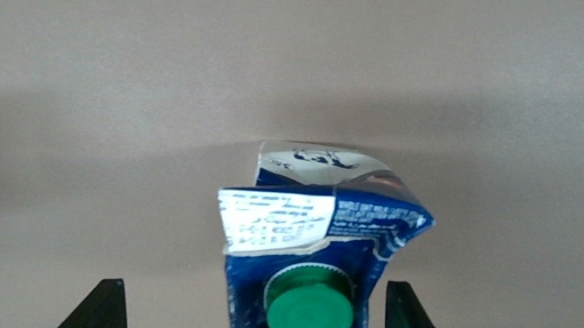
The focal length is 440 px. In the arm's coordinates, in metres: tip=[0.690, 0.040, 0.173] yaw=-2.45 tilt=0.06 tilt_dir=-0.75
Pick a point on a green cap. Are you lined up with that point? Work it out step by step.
Green cap: at (309, 294)
Going straight down, the gripper lands at: (255, 309)
Error right in the picture ≈ 0.019 m
Error up in the picture ≈ 0.012 m
Picture right, in the arm's axes = (cos(yaw), sin(yaw)) = (cos(-2.45), sin(-2.45)) = (-0.770, -0.638)
Picture up, in the arm's axes = (-sin(yaw), cos(yaw)) = (0.638, -0.770)
Move = error right · picture right + error up · picture up = 0.019 · (-0.770, -0.638) + 0.012 · (0.638, -0.770) = (-0.007, -0.021) m
Target = tip + move = (0.690, 0.040) + (-0.007, -0.021) = (0.683, 0.019) m
Length of the move = √((-0.007)² + (-0.021)²) = 0.022 m
Lined up (within 0.02 m)? 0.022 ≥ 0.02, so no
